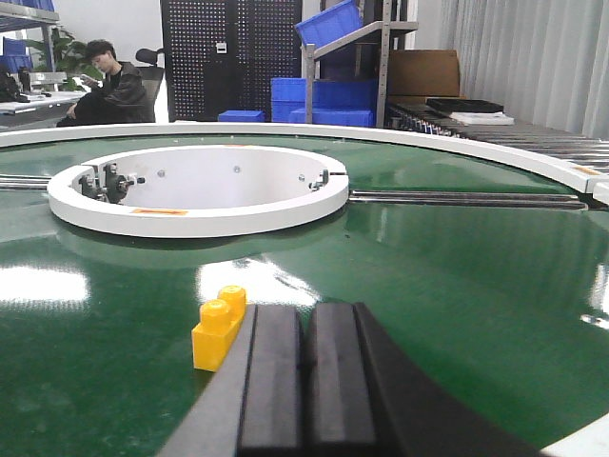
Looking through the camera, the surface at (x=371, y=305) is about 52.4 centimeters away.
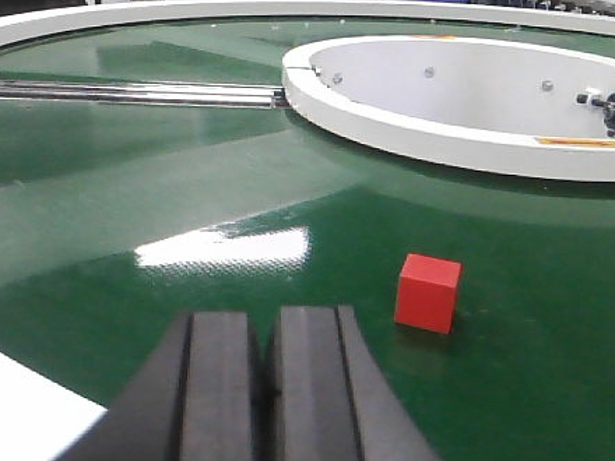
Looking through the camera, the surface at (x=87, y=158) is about 69.5 centimeters away.
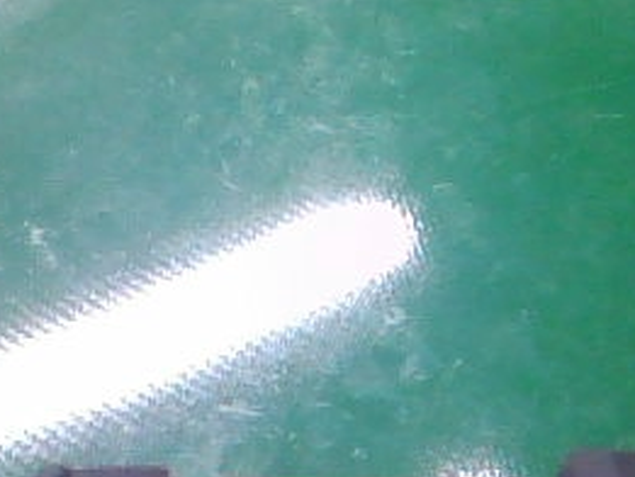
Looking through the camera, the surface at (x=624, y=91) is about 49.4 centimeters away.
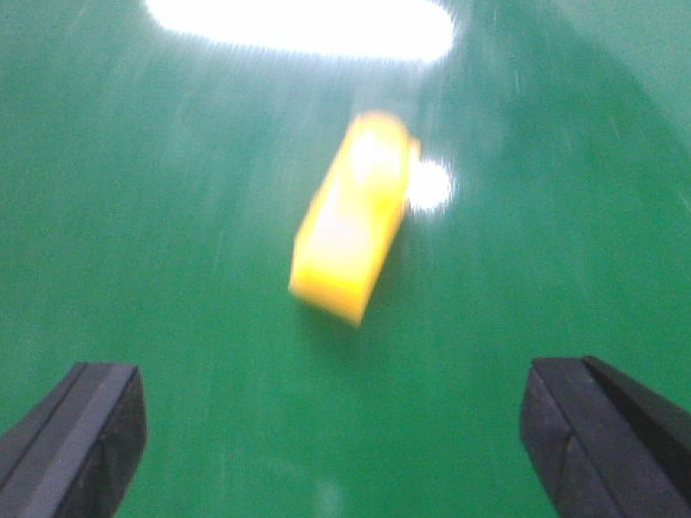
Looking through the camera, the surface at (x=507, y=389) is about 24.3 centimeters away.
